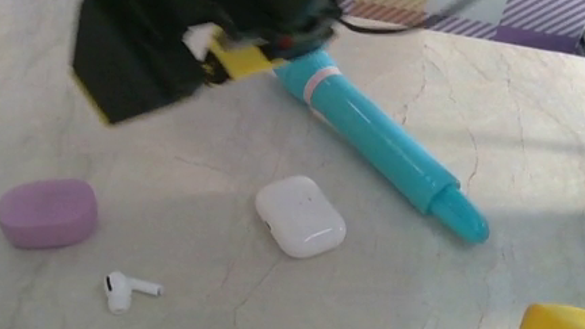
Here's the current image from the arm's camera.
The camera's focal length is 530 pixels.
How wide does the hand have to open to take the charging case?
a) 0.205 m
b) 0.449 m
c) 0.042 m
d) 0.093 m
c
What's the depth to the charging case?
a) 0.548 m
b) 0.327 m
b
